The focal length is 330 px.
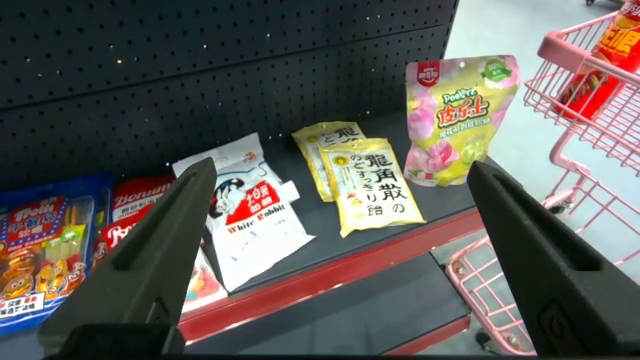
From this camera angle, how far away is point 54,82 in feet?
1.445

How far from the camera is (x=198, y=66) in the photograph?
1.630ft

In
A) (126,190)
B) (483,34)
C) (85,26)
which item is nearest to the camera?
(85,26)

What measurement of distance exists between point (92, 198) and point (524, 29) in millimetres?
3001

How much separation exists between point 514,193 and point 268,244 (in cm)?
38.3

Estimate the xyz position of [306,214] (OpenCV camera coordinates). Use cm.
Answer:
(-1.7, 4.7, 51.4)

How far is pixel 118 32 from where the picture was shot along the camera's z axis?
1.414ft

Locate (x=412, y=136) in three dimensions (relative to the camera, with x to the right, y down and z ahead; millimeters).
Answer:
(148, -74, 510)

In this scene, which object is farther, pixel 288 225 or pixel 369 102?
pixel 369 102

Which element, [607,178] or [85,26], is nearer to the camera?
[85,26]

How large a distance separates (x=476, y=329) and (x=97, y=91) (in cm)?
98.9

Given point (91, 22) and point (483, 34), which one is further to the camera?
point (483, 34)

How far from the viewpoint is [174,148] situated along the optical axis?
573 mm

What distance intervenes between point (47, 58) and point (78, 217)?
0.714 ft

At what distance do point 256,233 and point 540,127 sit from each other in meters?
1.633

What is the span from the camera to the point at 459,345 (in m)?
0.858

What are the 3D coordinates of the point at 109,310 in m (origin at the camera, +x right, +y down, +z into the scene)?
(-0.042, 0.026, 0.067)

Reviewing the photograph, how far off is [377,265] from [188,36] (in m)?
0.431

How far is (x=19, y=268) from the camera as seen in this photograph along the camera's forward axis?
16.53 inches

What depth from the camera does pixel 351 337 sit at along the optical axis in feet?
2.526

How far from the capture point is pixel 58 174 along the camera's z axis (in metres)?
0.524

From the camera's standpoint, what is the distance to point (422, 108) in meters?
0.477

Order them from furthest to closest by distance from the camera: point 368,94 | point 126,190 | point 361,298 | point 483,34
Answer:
point 483,34
point 361,298
point 368,94
point 126,190
